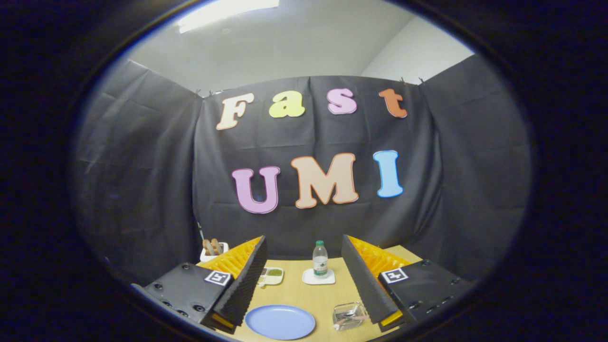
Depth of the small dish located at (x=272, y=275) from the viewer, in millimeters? 556
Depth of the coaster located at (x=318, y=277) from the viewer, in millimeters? 526
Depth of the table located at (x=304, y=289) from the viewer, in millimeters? 463
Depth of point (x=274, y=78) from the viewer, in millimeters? 1185
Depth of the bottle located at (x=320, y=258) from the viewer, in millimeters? 535
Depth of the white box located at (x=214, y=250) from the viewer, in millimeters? 501
